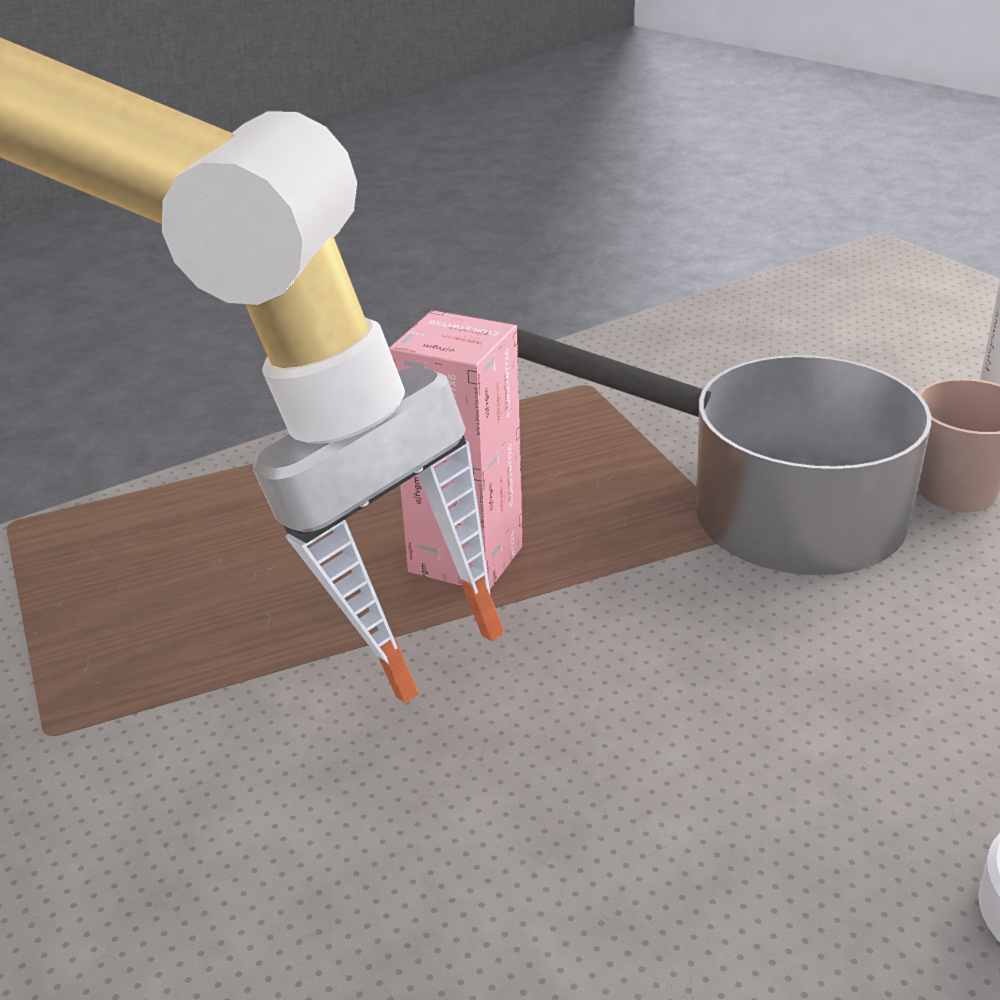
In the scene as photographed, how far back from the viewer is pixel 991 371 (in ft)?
3.608

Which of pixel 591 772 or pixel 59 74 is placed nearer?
pixel 59 74

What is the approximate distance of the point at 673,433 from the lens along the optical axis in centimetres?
112.0

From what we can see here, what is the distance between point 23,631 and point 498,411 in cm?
37.8

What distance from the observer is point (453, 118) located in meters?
3.881

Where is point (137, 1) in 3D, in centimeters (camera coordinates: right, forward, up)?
(-94.0, 331.3, 129.2)

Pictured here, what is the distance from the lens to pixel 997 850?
0.685 metres

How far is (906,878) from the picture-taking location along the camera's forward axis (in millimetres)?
714

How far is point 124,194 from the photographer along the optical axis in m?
0.569

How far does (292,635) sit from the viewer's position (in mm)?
906

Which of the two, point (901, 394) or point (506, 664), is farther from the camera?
point (901, 394)

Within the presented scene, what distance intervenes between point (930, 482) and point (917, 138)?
9.508 ft

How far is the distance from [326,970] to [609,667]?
0.288 meters

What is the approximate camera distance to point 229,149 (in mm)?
551

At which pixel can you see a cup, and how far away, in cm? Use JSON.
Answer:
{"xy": [962, 453], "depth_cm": 96.9}

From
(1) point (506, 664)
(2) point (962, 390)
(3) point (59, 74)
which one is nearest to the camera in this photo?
(3) point (59, 74)

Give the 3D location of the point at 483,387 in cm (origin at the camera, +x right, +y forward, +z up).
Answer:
(-1.1, 85.2, 7.5)

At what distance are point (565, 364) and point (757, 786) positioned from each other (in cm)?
37.9
